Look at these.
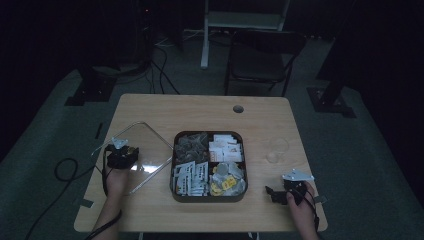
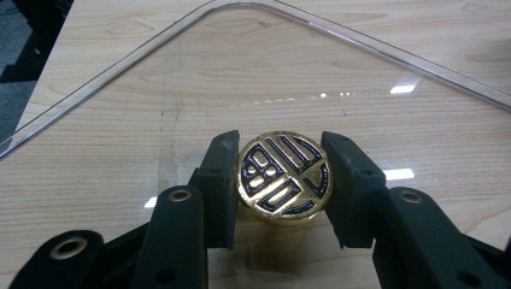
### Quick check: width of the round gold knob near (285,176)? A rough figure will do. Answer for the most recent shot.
3 cm

